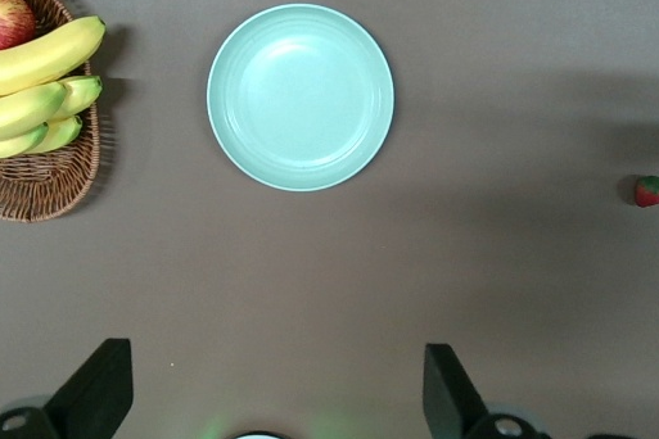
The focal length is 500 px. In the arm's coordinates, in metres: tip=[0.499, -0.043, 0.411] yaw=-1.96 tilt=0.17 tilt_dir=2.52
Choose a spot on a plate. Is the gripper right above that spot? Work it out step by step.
Plate: pixel (301, 87)
Where the gripper would land: (314, 147)
Error right in the picture ≈ -0.014 m
Error up in the picture ≈ 0.066 m
Picture right, in the arm's axes = (cos(yaw), sin(yaw)) = (cos(-1.96), sin(-1.96)) = (-0.379, -0.925)
Picture up, in the arm's axes = (-sin(yaw), cos(yaw)) = (0.925, -0.379)
Move = error right × picture right + error up × picture up = -0.014 × (-0.379, -0.925) + 0.066 × (0.925, -0.379) = (0.066, -0.012) m
New position = tip + move = (0.499, -0.043) + (0.066, -0.012) = (0.565, -0.055) m
Distance to move = √(0.066² + (-0.012)²) = 0.067 m
Lined up (within 0.02 m)? 0.067 ≥ 0.02, so no
